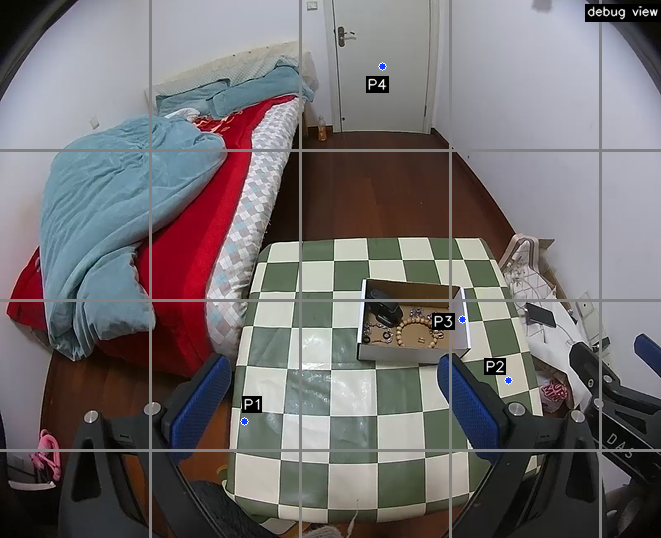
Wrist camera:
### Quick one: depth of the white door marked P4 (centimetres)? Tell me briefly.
Looks like 148.8 cm.

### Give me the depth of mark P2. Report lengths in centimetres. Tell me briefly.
Roughly 35.2 cm from the viewpoint.

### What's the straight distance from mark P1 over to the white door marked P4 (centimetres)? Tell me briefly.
~235.2 cm

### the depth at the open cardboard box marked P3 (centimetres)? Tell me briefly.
I'd estimate 37.5 cm.

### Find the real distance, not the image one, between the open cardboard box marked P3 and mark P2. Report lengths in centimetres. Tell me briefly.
Straight line: 15.9 cm.

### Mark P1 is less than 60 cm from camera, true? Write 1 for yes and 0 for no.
1

